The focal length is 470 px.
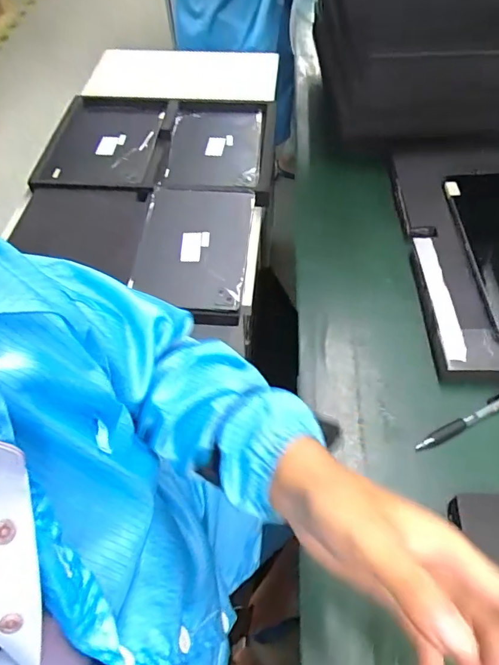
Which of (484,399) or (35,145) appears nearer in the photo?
(484,399)

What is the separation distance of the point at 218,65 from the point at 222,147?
371 mm

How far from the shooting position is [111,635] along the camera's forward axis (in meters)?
0.286

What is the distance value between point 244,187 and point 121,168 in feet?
0.766

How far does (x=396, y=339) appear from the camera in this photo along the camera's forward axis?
0.508 meters

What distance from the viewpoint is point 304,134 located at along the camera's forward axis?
2.473 feet

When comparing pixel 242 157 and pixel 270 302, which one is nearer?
pixel 242 157

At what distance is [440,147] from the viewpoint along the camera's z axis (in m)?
0.631

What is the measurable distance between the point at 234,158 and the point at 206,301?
35.5 cm

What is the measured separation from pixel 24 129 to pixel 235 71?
1240 millimetres

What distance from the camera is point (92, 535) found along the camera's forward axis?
0.312m

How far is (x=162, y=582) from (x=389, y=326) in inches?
13.17

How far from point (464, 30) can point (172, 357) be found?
1.550ft

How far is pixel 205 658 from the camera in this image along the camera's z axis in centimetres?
41.6

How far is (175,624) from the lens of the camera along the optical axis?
0.357 metres

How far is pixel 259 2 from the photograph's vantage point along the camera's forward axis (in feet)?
3.559

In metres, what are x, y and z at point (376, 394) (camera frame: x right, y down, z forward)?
(0.129, 0.063, 0.478)

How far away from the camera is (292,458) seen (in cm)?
31.1

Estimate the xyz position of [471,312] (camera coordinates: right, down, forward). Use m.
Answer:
(0.234, -0.021, 0.497)

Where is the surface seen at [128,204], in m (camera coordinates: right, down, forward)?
(-0.201, -0.213, 0.781)

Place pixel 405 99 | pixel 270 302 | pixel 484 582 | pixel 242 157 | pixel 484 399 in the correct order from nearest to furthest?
pixel 484 582 → pixel 484 399 → pixel 405 99 → pixel 242 157 → pixel 270 302

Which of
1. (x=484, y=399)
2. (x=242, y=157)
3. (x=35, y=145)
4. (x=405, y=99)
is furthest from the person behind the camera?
(x=35, y=145)

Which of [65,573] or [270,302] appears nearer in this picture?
[65,573]
